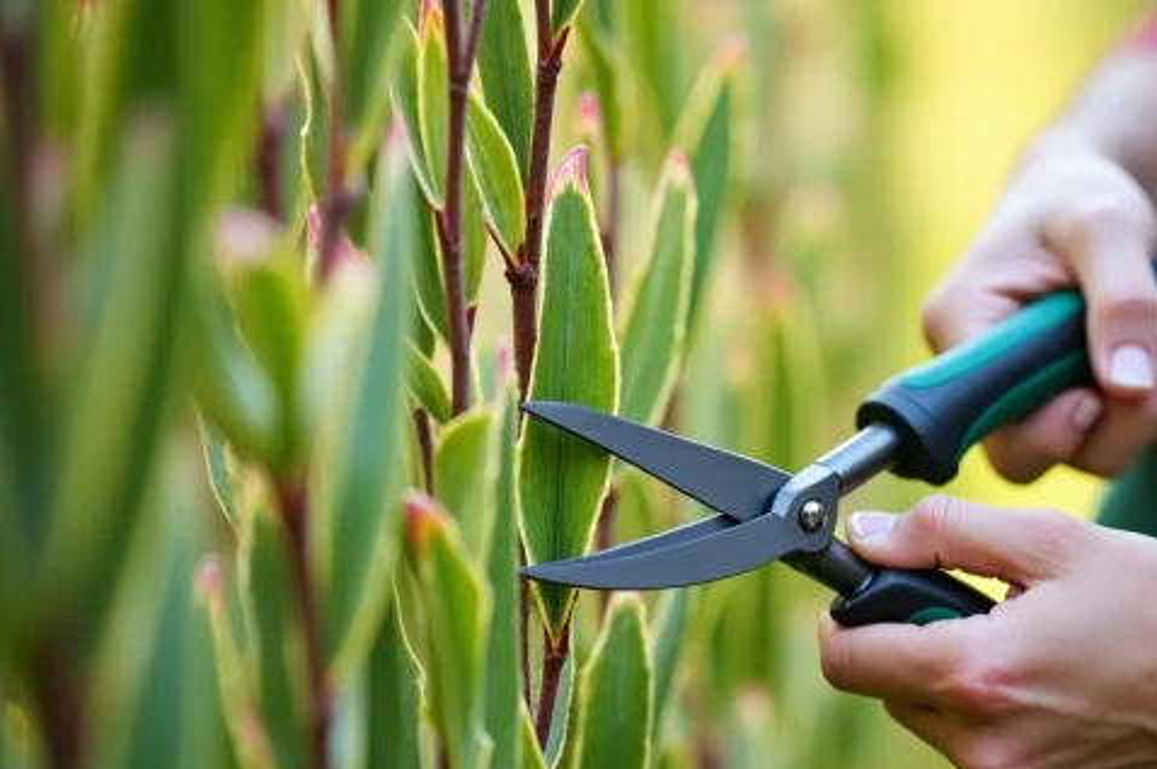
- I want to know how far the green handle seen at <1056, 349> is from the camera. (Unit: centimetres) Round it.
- 62 centimetres
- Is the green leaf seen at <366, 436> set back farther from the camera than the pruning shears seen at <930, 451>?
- no
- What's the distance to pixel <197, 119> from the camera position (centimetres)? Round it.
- 41 centimetres
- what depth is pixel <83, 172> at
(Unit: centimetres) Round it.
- 42 centimetres
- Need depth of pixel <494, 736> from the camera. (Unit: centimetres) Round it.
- 49 centimetres
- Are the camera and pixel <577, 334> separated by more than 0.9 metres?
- no
